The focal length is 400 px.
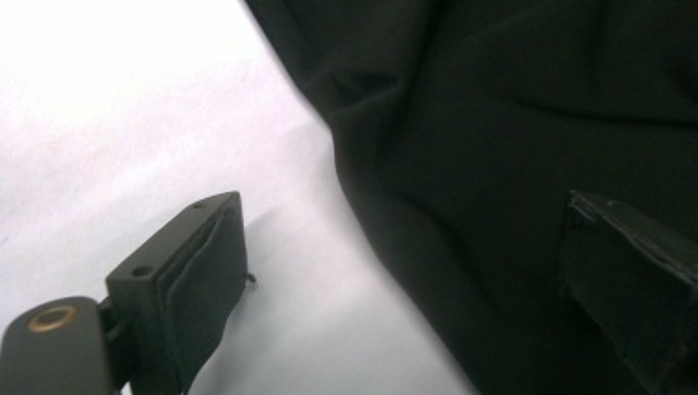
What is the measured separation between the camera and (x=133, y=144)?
0.117 meters

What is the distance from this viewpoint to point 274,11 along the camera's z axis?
0.434ft

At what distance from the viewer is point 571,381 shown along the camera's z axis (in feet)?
0.302

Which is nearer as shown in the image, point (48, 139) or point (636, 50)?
point (48, 139)

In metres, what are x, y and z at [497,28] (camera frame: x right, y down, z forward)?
(0.053, -0.060, 0.139)

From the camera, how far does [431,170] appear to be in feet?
0.359

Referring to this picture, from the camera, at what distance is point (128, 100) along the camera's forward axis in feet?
0.402

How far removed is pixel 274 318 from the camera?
103mm

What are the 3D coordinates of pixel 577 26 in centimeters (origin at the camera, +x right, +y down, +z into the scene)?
(8.6, -6.4, 14.5)

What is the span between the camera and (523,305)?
96 millimetres

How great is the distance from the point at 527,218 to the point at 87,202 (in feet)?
0.391

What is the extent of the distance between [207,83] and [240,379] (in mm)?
87

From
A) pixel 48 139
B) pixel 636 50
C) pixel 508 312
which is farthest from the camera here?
pixel 636 50

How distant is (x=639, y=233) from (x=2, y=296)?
0.140m

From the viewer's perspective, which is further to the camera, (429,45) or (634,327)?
(429,45)

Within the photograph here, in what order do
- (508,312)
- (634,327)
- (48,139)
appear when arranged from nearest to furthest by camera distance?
(634,327) → (508,312) → (48,139)

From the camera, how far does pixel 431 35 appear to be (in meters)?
0.136

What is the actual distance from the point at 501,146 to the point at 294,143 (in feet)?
0.203

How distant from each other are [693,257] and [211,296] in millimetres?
83

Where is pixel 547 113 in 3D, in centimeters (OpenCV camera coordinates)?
(6.5, -2.8, 12.8)

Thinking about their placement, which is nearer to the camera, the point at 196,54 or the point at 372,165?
the point at 372,165

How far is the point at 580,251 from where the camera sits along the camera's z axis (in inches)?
3.23

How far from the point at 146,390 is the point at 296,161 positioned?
2.64 inches
